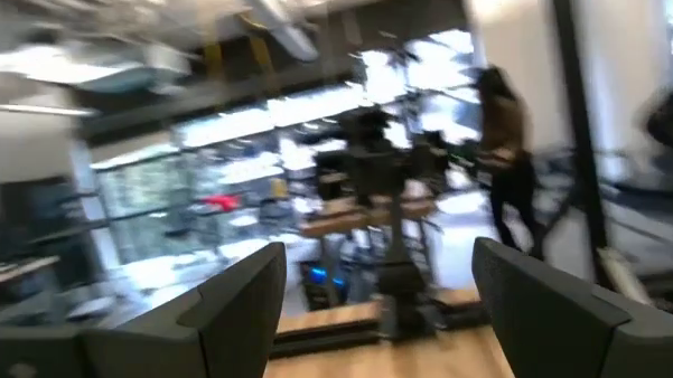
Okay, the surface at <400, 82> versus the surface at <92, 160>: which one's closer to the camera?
surface at <400, 82>
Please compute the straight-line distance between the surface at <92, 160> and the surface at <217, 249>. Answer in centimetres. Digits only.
208
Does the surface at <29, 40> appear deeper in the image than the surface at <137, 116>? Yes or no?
no
